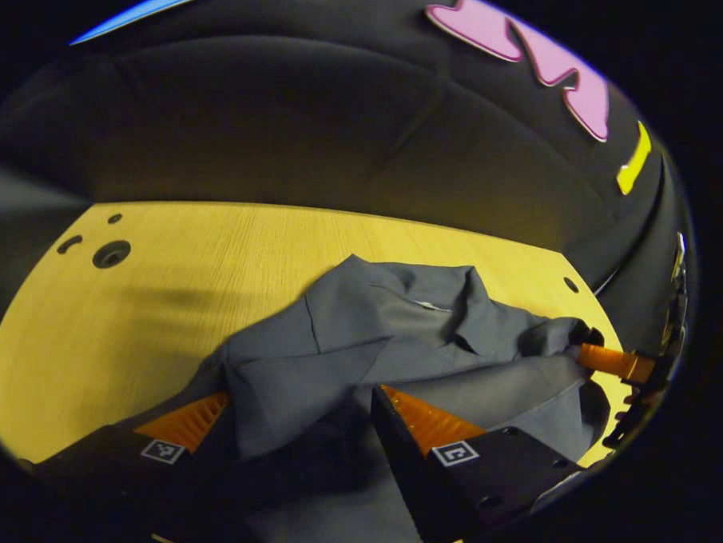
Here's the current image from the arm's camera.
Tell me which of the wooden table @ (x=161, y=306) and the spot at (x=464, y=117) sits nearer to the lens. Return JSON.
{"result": "wooden table @ (x=161, y=306)"}
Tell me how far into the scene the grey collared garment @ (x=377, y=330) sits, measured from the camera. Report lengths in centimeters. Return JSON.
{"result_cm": 21}
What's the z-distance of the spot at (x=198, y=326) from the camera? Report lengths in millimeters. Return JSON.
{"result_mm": 177}
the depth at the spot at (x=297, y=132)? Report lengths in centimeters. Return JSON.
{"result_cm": 24}
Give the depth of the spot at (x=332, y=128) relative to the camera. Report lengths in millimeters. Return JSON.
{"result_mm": 241}
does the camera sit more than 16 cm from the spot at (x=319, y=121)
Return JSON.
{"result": true}
